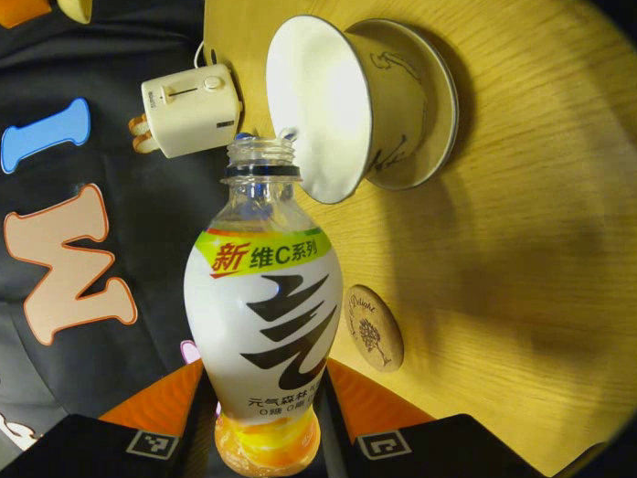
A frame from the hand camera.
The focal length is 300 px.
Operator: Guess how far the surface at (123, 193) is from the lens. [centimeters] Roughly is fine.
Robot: 54
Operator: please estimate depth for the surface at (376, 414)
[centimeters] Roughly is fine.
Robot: 9
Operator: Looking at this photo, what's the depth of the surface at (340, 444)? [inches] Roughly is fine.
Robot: 3
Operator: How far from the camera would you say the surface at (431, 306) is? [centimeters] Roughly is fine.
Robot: 17
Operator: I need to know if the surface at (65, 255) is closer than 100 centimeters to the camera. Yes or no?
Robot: yes
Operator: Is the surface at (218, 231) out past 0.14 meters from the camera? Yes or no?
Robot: no
